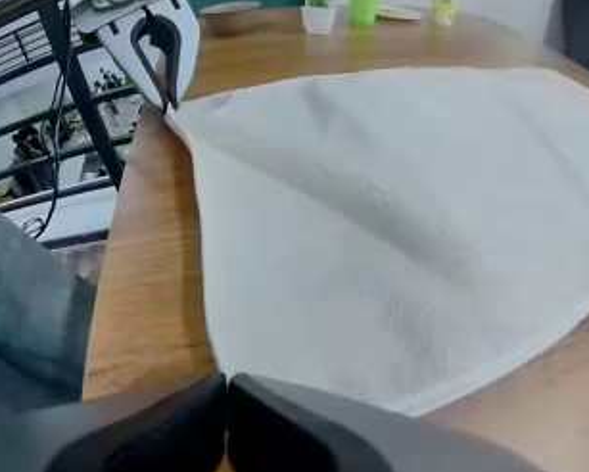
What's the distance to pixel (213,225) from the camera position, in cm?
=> about 16.8 centimetres
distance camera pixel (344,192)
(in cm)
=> about 18.9 centimetres
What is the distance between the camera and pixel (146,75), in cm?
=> about 22.8 centimetres
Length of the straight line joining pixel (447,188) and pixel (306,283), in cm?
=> about 12.4 centimetres
